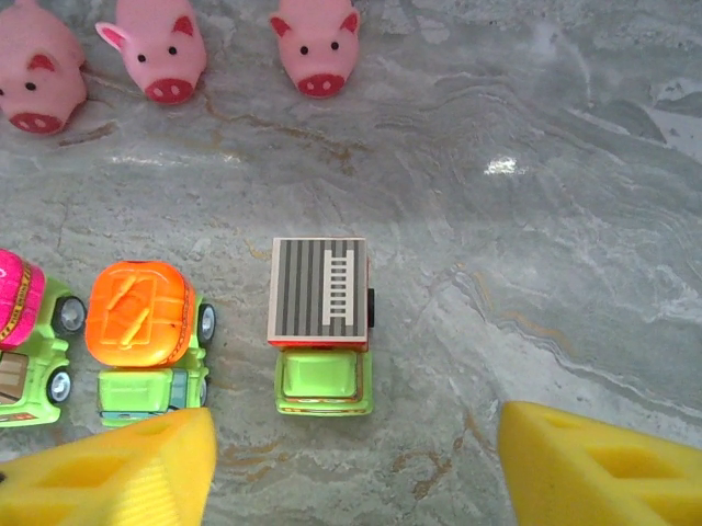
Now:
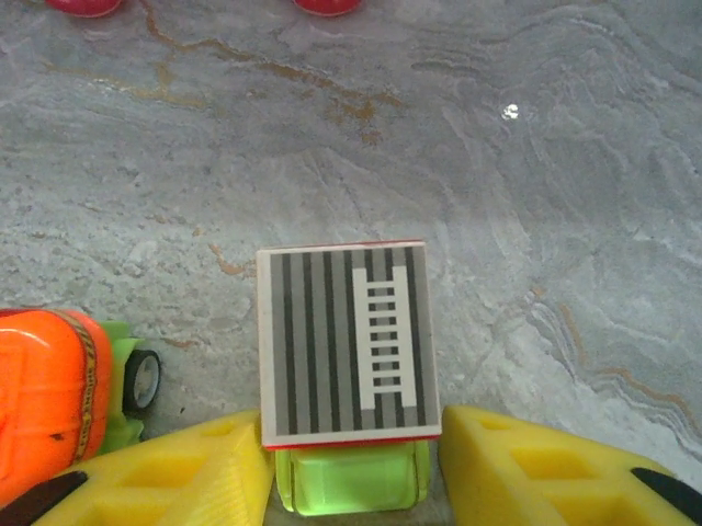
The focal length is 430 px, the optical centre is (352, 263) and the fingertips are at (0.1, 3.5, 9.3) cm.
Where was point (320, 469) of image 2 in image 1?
[298, 363]
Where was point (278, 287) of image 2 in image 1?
[283, 258]
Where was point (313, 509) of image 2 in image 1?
[293, 389]
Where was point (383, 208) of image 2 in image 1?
[356, 214]
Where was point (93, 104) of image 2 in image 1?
[172, 156]
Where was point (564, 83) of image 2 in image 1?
[474, 133]
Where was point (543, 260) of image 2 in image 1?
[462, 244]
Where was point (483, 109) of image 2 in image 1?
[421, 151]
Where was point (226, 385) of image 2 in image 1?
[254, 327]
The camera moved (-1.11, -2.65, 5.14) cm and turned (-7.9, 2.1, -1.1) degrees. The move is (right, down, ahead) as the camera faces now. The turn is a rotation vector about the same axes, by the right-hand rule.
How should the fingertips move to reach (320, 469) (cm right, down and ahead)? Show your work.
In image 1: (298, 363)
Lens distortion: small
Corrected for the turn = (298, 363) rotated by (7.9, -2.1, 1.1) degrees = (282, 301)
Disparity in y = 301 − 469 = -168 px
Pixels from centre = 301 − 263 = 38 px
Depth = (focal length × move down − pixels from centre × move ahead) / disparity = (430 × (-2.65) − 38 × 5.14) / (-168) = (-1139.5 − 195.32) / (-168) = -1334.82 / (-168) = 7.9 cm
Right of the camera = (x − centre x) × depth / focal length = (320 − 352) × 7.9 / 430 = -0.6 cm
Down from the camera = (y − centre y) × depth / focal length = (469 − 263) × 7.9 / 430 = 3.8 cm
Offset = (right, down, depth) − fingertips = (-0.6, 3.8, 7.9) − (0.1, 3.5, 9.3) = (-0.7, 0.3, -1.4) cm
Between the fingers? yes
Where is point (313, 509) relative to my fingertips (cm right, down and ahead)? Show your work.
In image 1: (293, 389)
Lens distortion: small
Corrected for the turn = (293, 389) rotated by (7.9, -2.1, 1.1) degrees = (277, 326)
Disparity in y = 326 − 509 = -183 px
Pixels from centre = 326 − 263 = 63 px
Depth = (focal length × move down − pixels from centre × move ahead) / disparity = (430 × (-2.65) − 63 × 5.14) / (-183) = (-1139.5 − 323.82) / (-183) = -1463.32 / (-183) = 8.0 cm
Right of the camera = (x − centre x) × depth / focal length = (313 − 352) × 8.0 / 430 = -0.7 cm
Down from the camera = (y − centre y) × depth / focal length = (509 − 263) × 8.0 / 430 = 4.6 cm
Offset = (right, down, depth) − fingertips = (-0.7, 4.6, 8.0) − (0.1, 3.5, 9.3) = (-0.8, 1.1, -1.3) cm
Between the fingers? yes
